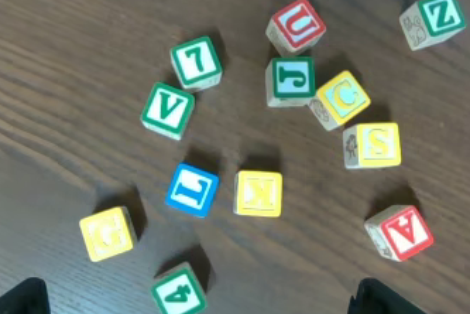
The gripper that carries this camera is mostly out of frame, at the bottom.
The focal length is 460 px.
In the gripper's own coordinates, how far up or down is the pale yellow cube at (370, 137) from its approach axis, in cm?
Down 6.6 cm
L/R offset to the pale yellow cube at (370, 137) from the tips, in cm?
Right 12.2 cm
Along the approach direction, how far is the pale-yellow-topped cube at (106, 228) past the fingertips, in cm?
~18.4 cm
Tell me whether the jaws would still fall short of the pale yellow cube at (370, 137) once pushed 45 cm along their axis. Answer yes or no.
No
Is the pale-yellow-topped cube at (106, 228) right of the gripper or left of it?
Left
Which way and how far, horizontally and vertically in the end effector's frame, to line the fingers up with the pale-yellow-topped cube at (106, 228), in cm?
Left 6.1 cm; down 11.7 cm
